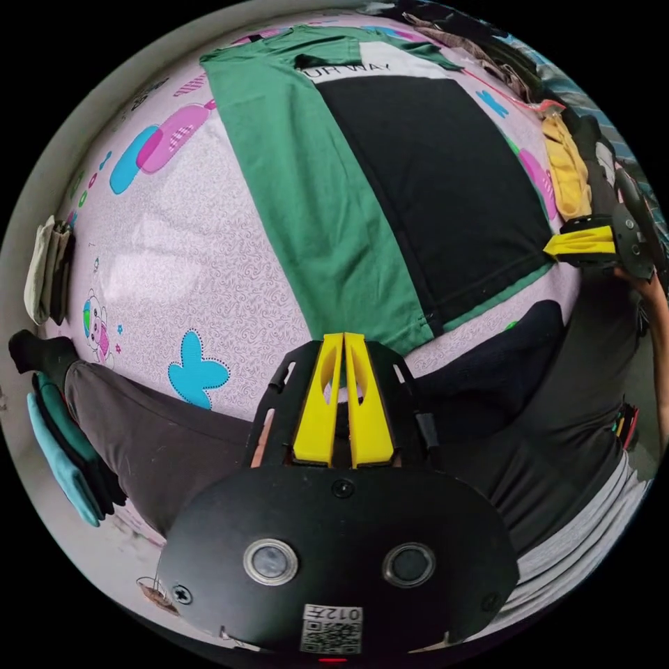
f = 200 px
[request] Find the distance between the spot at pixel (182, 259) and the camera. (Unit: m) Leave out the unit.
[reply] 0.154
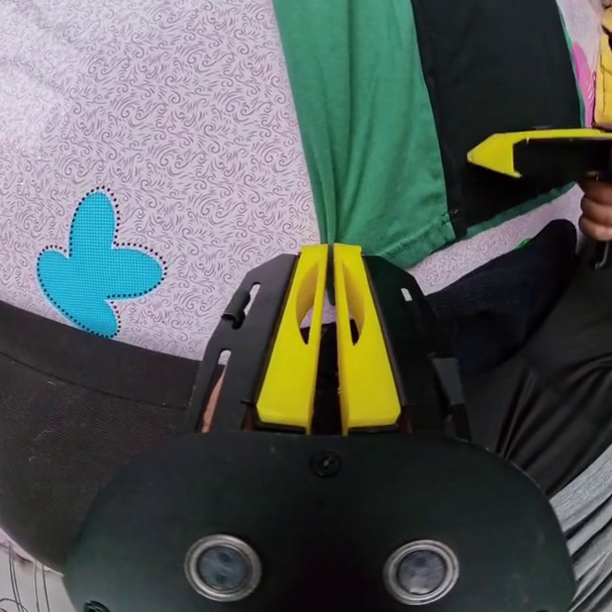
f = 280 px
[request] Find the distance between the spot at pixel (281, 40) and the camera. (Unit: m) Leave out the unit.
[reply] 0.103
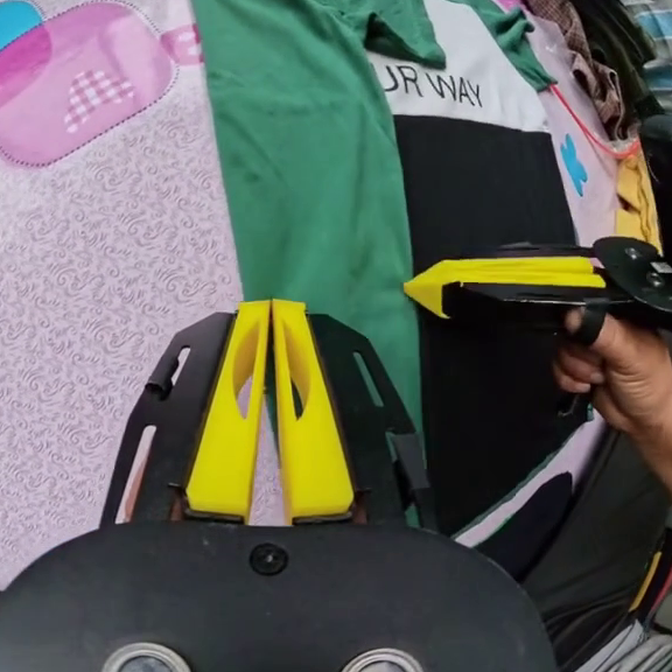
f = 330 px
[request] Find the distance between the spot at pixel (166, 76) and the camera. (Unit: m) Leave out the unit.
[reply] 0.132
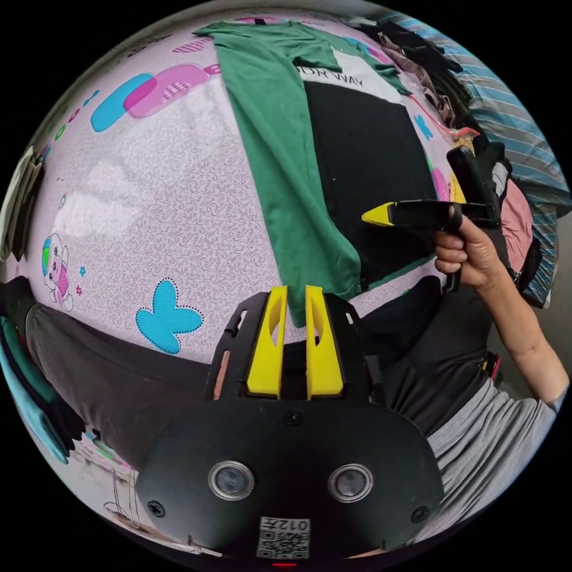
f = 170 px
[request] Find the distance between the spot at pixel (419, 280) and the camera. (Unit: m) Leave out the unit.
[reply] 0.264
